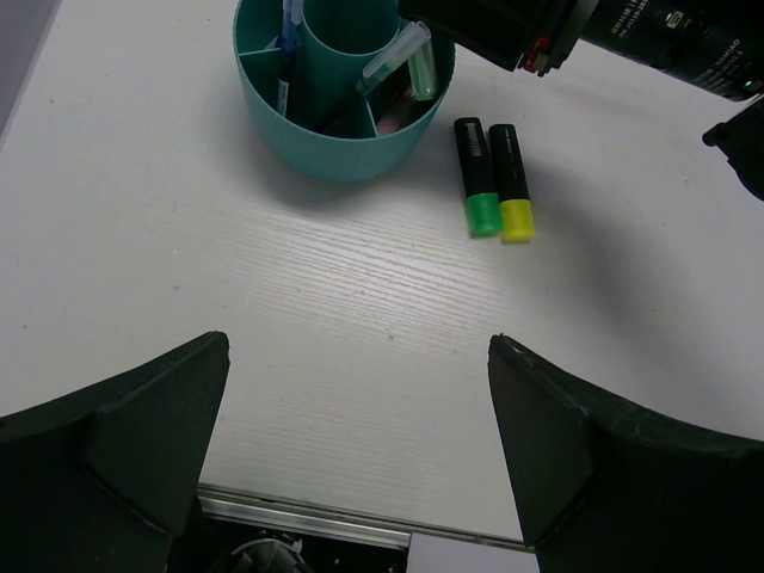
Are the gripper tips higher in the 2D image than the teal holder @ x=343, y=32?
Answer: No
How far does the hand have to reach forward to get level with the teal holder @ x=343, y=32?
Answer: ~0.260 m
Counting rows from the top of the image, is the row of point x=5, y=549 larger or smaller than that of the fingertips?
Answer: Larger
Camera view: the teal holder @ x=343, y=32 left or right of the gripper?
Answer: Left
